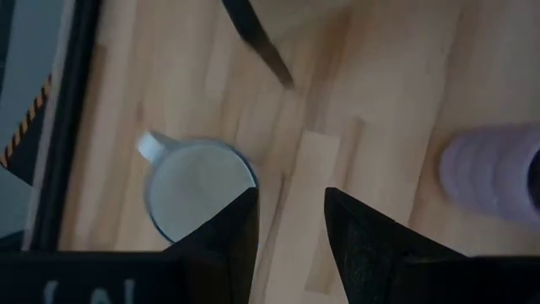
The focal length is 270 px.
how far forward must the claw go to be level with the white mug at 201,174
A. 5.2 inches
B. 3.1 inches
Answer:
B.
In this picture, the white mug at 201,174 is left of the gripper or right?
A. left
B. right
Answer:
A.
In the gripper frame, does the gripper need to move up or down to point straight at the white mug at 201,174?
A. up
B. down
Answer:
B.
